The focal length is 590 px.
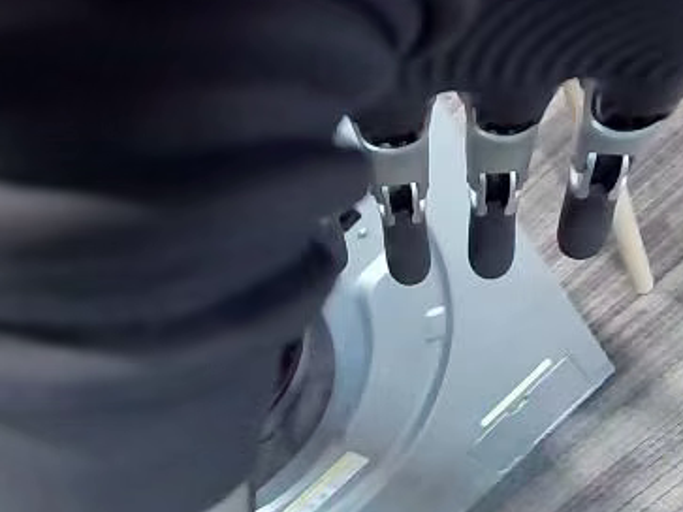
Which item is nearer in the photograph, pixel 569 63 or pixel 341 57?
pixel 341 57

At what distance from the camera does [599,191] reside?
0.141 metres

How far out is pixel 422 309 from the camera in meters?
0.358

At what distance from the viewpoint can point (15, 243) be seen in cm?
4.9

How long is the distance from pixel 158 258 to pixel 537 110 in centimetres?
8.0

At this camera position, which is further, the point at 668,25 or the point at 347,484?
the point at 347,484

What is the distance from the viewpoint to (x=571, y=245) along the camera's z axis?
0.162m

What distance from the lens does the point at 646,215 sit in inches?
23.28

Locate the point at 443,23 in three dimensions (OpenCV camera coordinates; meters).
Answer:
(0.011, -0.024, 0.068)

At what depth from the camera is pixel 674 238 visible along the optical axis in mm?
560

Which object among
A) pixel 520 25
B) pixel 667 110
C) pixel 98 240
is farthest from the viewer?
pixel 667 110

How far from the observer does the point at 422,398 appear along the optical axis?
394mm

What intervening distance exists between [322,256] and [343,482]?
1.221 feet

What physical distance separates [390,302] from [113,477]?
0.948 feet

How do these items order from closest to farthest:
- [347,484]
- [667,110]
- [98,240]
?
[98,240], [667,110], [347,484]

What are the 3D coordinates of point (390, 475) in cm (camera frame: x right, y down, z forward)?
(3.6, 16.4, 42.3)

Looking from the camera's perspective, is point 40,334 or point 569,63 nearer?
point 40,334

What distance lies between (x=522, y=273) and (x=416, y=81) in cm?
31.7

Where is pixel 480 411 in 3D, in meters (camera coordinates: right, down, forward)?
(0.106, 0.117, 0.433)

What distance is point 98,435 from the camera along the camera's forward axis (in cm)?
5.9

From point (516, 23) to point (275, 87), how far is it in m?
0.034

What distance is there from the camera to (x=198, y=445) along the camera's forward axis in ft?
0.210
